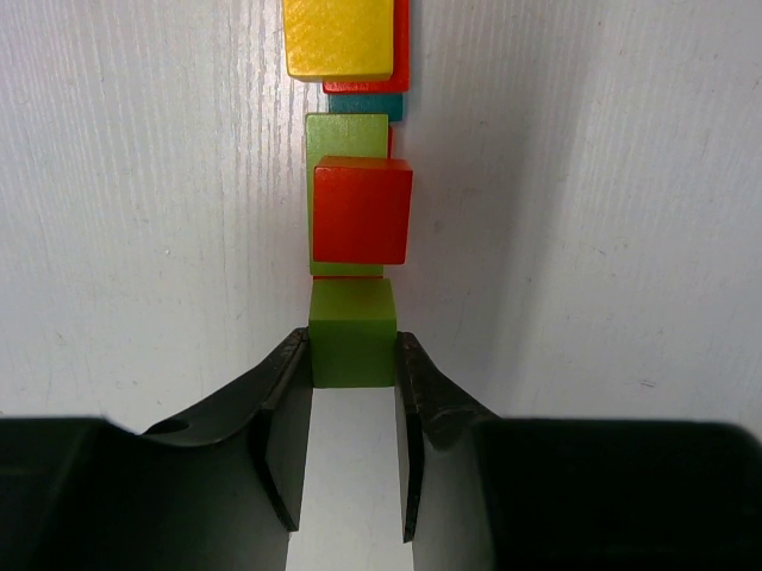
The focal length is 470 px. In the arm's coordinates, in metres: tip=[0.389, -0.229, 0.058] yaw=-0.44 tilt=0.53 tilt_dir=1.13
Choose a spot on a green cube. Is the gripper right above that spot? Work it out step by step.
Green cube: pixel (353, 315)
Going straight down, the gripper lands at: (355, 342)
Gap right in the image ~ 0.000 m
Gap up in the image ~ 0.014 m
Image right, in the arm's axes = (cos(yaw), sin(yaw)) = (cos(-0.44), sin(-0.44)) = (0.905, -0.426)
Image up, in the arm's axes = (-sin(yaw), cos(yaw)) = (0.426, 0.905)
Move = gap right * image right + gap up * image up = 0.000 * (0.905, -0.426) + 0.014 * (0.426, 0.905) = (0.006, 0.013) m
Goal = tip + move = (0.389, -0.229) + (0.006, 0.013) = (0.395, -0.216) m
Length of the move = sqrt(0.006**2 + 0.013**2) = 0.014 m
Lined up (within 0.02 m)? 0.014 < 0.02, so yes
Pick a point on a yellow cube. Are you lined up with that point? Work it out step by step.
Yellow cube: pixel (339, 41)
Going straight down, the gripper lands at: (355, 342)
Gap right in the image ~ -0.001 m
Gap up in the image ~ 0.085 m
Image right, in the arm's axes = (cos(yaw), sin(yaw)) = (cos(-0.44), sin(-0.44)) = (0.905, -0.426)
Image up, in the arm's axes = (-sin(yaw), cos(yaw)) = (0.426, 0.905)
Move = gap right * image right + gap up * image up = -0.001 * (0.905, -0.426) + 0.085 * (0.426, 0.905) = (0.035, 0.077) m
Goal = tip + move = (0.389, -0.229) + (0.035, 0.077) = (0.424, -0.152) m
Length of the move = sqrt(0.035**2 + 0.077**2) = 0.085 m
Lined up (within 0.02 m)? 0.085 >= 0.02, so no
